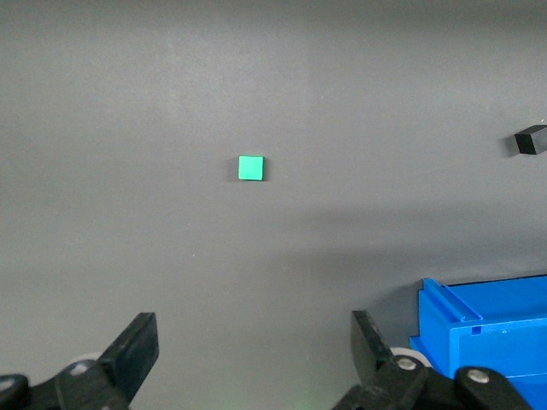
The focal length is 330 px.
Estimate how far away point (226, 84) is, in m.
0.520
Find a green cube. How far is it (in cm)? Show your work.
Position in the image: (251, 166)
Edges: (238, 167), (262, 168)
Apparent size = sqrt((262 - 238)^2 + (168 - 167)^2) = 24 px
Physical size: about 3.8 cm
Depth = focal length * physical size / apparent size = 330 * 3.8 / 24 = 52.2 cm
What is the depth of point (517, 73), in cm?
51.6
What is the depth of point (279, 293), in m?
0.594
